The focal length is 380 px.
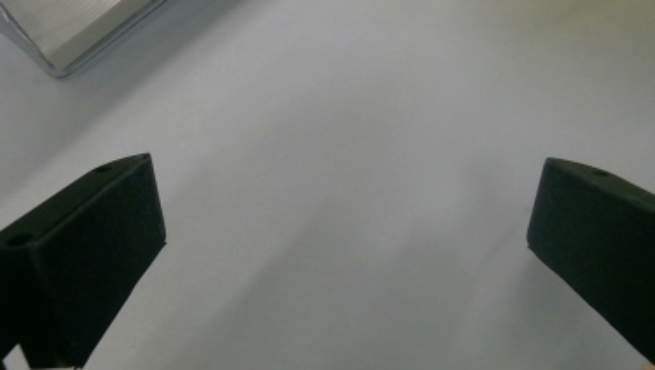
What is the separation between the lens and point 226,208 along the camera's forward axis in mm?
143

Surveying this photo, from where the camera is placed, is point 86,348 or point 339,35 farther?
point 339,35

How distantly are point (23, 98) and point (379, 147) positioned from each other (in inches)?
7.30

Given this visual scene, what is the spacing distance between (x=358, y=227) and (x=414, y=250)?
0.020 m

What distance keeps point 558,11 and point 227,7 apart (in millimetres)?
153

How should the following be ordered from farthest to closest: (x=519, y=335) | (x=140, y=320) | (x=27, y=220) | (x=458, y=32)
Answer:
1. (x=458, y=32)
2. (x=140, y=320)
3. (x=519, y=335)
4. (x=27, y=220)

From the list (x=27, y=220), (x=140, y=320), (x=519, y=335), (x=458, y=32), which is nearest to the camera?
(x=27, y=220)

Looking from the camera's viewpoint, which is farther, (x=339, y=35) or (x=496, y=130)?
(x=339, y=35)

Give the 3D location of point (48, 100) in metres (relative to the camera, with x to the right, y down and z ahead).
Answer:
(-0.142, -0.043, 0.187)

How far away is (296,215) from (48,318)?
0.278 ft

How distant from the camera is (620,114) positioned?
0.437ft

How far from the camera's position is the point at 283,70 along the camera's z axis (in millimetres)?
169

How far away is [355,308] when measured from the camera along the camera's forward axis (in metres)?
0.120

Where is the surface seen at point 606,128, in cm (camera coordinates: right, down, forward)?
(9.7, -2.0, 13.2)

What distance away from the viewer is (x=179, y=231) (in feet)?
0.467

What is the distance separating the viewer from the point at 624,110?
13.4 cm

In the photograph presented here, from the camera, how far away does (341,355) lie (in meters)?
0.115

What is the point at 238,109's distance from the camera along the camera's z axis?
0.163m

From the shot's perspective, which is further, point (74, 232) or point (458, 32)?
point (458, 32)

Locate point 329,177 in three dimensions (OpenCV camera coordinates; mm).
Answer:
(1, -3, 142)

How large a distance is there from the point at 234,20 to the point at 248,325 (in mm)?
146

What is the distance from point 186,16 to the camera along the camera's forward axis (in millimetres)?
196
